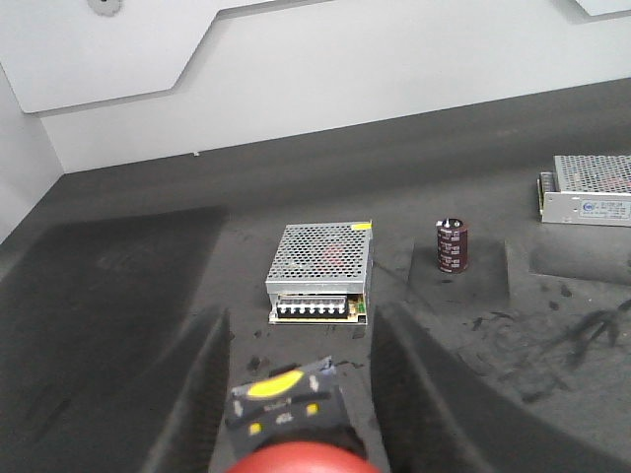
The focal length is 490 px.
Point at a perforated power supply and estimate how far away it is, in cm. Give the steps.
Location: (318, 276)
Edges: (269, 272), (370, 272)
Span in the image = 370 - 269 = 101 px
Real span ≈ 9.9 cm
Distance = focal length · real span / span in the image = 490 · 9.9 / 101 = 48.0 cm
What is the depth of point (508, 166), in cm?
68.5
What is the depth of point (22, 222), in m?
0.776
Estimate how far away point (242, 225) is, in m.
0.658
